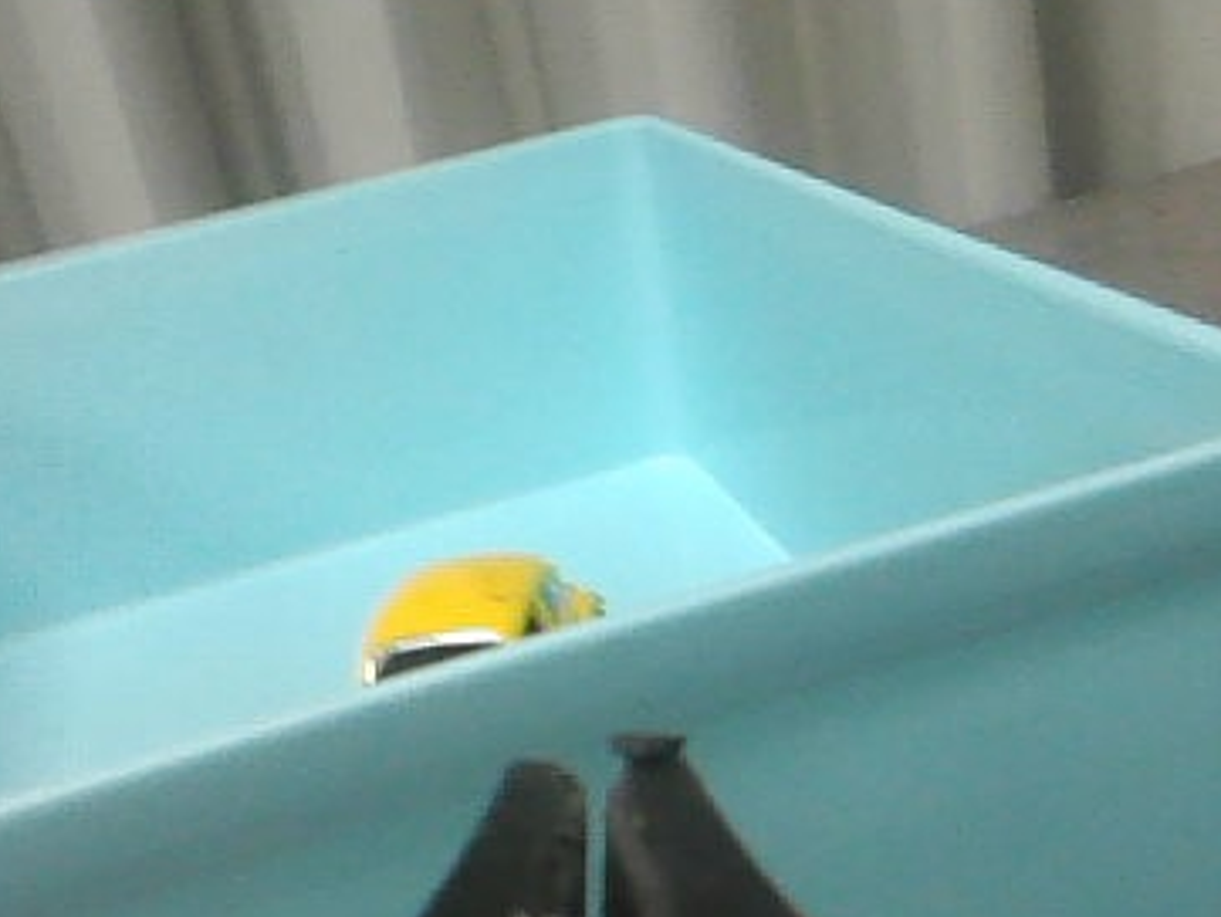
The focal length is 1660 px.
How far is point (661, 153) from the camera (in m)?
0.443
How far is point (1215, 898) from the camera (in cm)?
21.2
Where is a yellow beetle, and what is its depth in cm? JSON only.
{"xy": [468, 604], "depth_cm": 33.6}
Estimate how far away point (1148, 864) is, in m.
0.207
